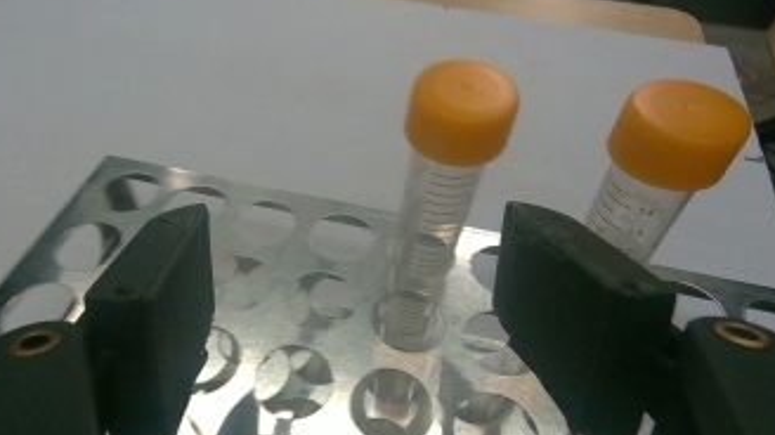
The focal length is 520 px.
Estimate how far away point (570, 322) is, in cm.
7.9
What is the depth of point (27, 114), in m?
0.312
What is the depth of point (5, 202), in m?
0.264
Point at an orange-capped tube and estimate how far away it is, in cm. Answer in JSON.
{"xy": [681, 126], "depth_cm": 9.0}
